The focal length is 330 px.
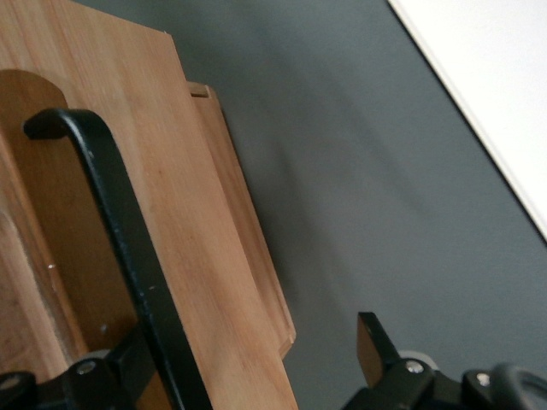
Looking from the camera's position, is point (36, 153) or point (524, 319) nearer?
point (36, 153)

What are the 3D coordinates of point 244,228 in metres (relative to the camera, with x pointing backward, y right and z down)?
(-0.397, -0.039, 0.028)

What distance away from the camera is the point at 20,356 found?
120 mm

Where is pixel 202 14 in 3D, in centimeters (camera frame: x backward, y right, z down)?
(-39.2, -9.0, -23.0)

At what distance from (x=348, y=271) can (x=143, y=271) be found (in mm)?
306

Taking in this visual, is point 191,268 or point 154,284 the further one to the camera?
point 191,268

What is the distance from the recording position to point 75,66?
15.9 centimetres

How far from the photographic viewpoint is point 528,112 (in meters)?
0.276

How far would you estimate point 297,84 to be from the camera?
36.1 centimetres

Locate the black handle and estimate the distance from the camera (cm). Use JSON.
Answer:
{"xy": [120, 248], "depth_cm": 10.8}

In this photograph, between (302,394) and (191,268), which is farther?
(302,394)

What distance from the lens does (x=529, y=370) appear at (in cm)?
31.7

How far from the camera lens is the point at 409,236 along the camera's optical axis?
34.3 cm

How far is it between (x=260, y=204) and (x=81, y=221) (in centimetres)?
28.8

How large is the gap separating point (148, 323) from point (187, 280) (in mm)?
76

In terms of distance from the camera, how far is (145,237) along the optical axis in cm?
11.6

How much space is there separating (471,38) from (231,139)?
0.269 meters

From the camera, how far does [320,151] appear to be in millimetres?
367
